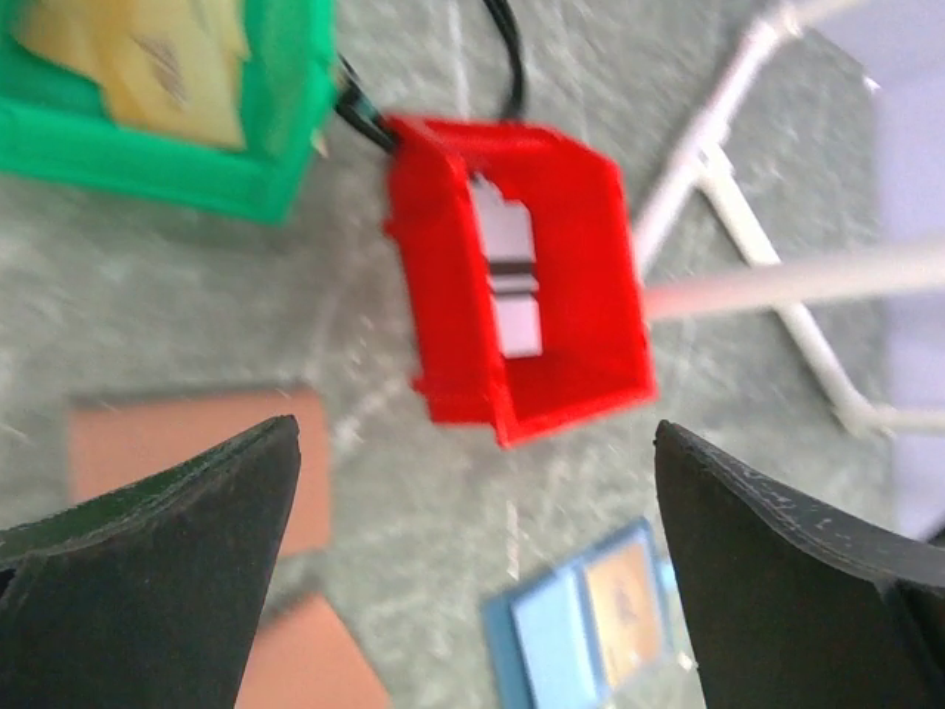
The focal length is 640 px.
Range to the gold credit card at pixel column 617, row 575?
The gold credit card at pixel column 617, row 575 sits about 0.440m away.
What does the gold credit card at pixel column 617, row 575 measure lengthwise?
close to 0.085m
